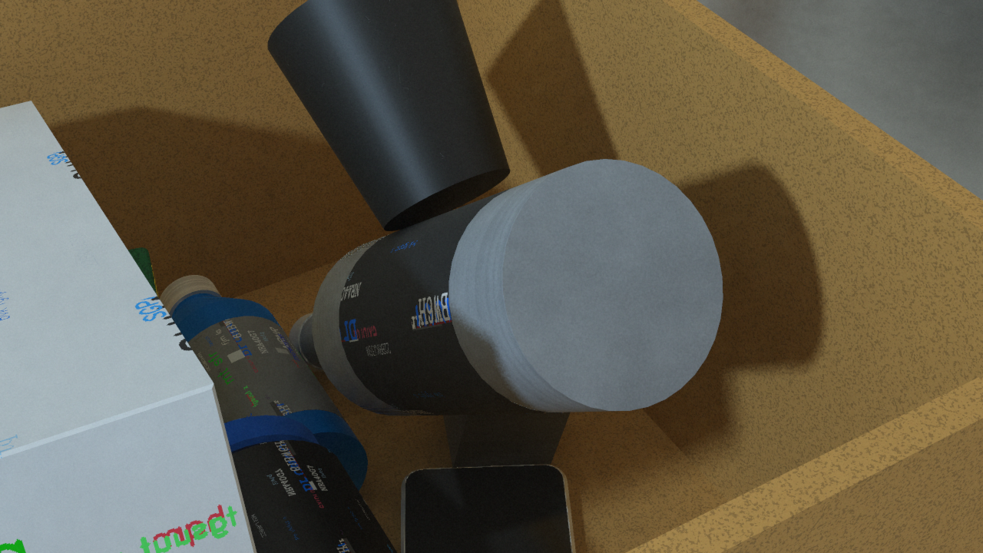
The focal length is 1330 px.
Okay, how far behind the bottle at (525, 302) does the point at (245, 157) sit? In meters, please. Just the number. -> 0.279
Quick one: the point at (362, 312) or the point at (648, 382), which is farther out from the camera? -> point at (362, 312)
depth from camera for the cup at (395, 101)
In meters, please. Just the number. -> 0.481
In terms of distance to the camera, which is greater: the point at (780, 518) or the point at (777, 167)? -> point at (777, 167)
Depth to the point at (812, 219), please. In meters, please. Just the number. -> 0.481
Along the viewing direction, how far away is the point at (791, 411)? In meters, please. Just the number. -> 0.536
